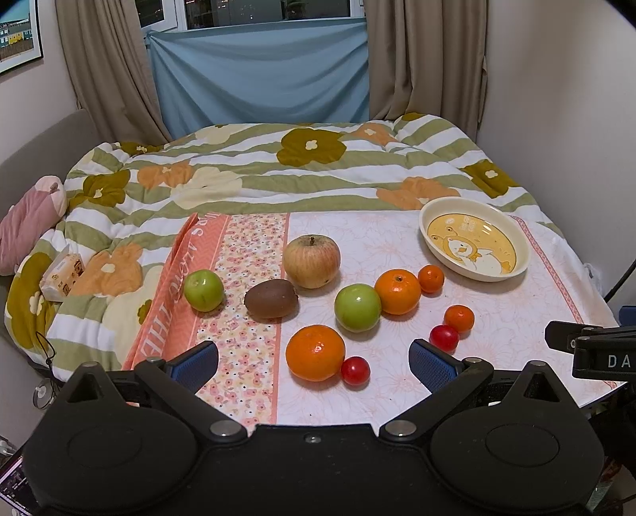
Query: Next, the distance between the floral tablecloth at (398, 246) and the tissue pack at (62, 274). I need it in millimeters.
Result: around 825mm
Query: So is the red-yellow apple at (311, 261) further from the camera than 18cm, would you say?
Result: yes
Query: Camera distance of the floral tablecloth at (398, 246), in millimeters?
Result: around 447mm
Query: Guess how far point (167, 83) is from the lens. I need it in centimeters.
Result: around 122.1cm
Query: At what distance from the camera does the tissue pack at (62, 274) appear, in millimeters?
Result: around 589mm
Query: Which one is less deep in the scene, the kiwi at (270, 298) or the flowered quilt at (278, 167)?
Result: the kiwi
